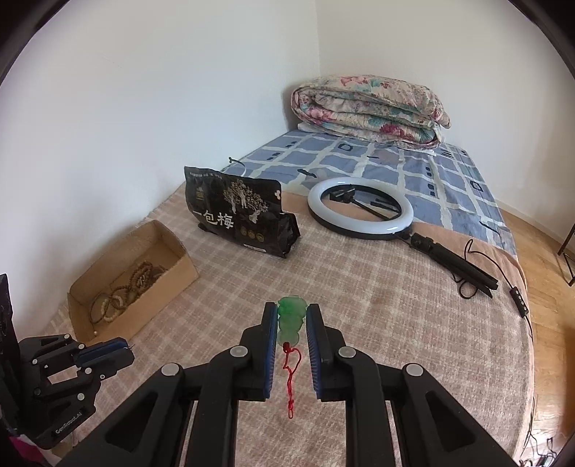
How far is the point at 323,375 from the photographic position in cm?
6.4

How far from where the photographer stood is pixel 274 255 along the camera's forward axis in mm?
405

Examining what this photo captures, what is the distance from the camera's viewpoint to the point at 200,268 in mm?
393

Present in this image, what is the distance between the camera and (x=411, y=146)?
0.875 metres

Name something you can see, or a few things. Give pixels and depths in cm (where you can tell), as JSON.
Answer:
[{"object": "green jade pendant", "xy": [291, 320], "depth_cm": 11.1}, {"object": "black snack bag", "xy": [243, 220], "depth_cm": 39.5}, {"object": "dangling red cord", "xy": [291, 380]}]

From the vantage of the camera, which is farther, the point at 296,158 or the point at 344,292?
the point at 296,158

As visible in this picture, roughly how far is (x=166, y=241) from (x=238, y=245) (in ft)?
0.531

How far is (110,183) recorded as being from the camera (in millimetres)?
421

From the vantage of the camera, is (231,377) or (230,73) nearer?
(231,377)

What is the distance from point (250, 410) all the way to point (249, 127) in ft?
3.036

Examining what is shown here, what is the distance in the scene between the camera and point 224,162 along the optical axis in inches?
31.20

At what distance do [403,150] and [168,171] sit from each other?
951 millimetres

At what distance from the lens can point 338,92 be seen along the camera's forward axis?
85.8cm

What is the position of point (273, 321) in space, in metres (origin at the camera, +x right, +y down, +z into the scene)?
(-0.006, 0.039, 0.094)

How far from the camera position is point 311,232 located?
1.477ft

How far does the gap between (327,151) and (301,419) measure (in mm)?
843

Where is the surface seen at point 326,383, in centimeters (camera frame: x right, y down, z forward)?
(1.3, 4.9, 6.0)

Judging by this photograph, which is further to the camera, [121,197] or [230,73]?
[230,73]
